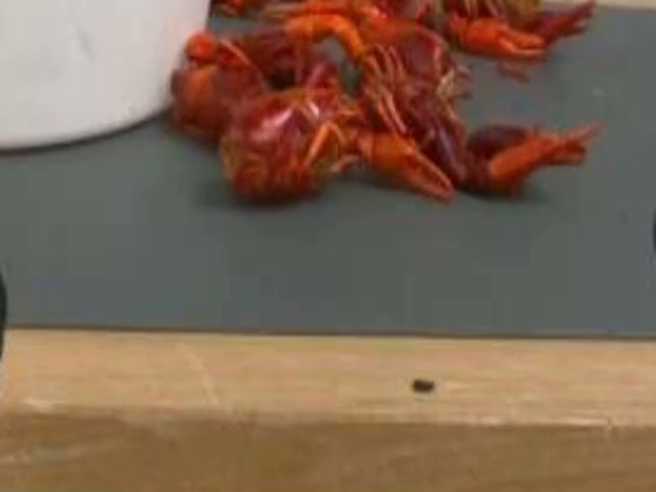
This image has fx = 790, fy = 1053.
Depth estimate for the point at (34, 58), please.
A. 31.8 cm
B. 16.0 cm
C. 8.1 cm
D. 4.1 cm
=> A
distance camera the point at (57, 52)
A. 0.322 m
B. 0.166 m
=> A
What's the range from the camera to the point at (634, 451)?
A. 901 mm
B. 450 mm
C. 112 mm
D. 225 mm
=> D
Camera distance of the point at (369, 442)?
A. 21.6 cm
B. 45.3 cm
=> A
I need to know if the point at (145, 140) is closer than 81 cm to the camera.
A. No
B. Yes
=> B
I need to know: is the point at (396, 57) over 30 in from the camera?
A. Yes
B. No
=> B
